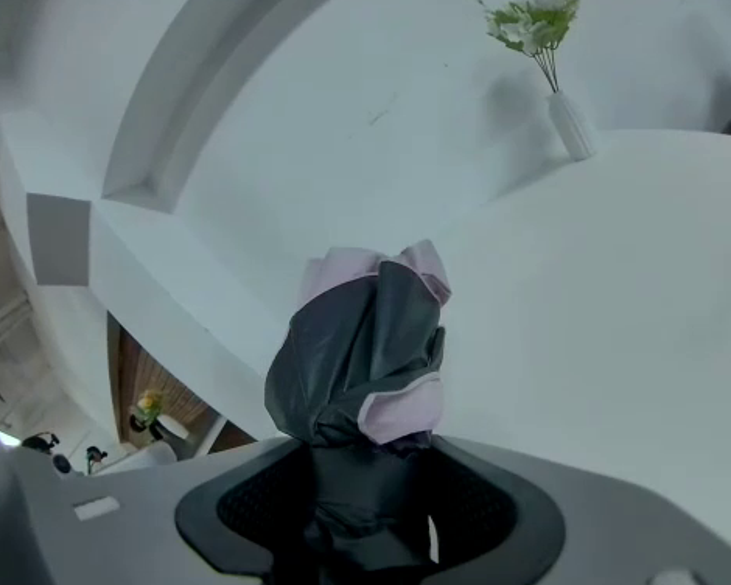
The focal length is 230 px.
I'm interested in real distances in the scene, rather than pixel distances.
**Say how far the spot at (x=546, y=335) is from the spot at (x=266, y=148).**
Looks like 0.624 meters.

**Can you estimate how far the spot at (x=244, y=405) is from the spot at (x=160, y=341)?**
Close to 0.354 meters.

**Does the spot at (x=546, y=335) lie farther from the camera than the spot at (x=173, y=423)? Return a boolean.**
false

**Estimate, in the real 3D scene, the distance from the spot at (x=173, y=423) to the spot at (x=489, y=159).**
~1.858 meters

